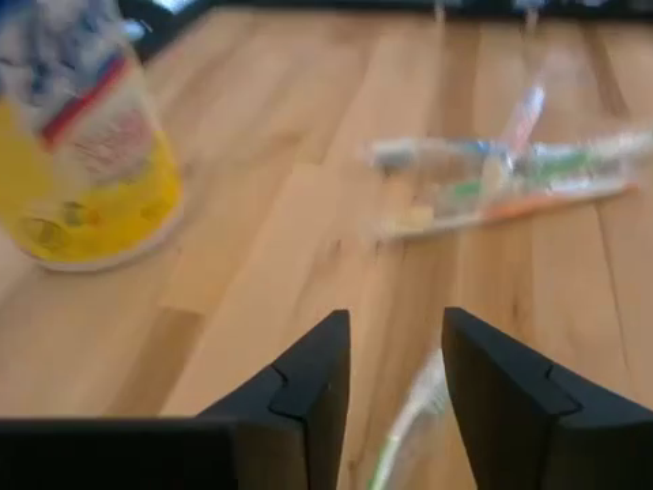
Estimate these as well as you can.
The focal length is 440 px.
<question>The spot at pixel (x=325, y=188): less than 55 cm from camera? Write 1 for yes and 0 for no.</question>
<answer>1</answer>
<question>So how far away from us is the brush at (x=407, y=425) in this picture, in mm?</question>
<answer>200 mm.</answer>
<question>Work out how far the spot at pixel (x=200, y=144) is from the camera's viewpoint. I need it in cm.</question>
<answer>38.1 cm.</answer>
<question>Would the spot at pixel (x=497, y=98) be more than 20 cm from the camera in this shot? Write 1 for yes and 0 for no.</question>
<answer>1</answer>
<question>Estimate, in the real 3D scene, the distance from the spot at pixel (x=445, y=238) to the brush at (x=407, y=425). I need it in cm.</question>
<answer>12.4 cm.</answer>
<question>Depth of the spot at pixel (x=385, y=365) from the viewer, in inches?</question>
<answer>8.7 in.</answer>
